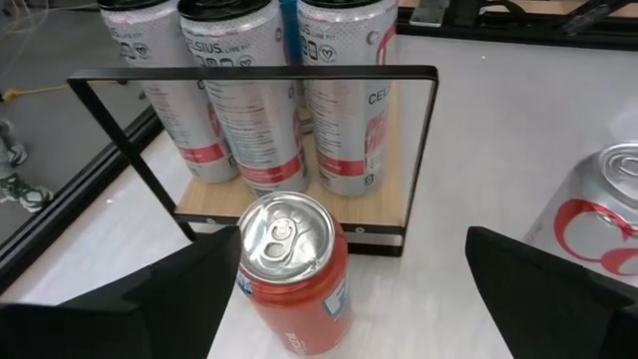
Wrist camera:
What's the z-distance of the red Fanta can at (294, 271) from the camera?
Looks like 0.153 m.
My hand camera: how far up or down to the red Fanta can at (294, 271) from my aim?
0.036 m down in the tool frame.
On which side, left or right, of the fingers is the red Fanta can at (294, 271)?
My answer: left.
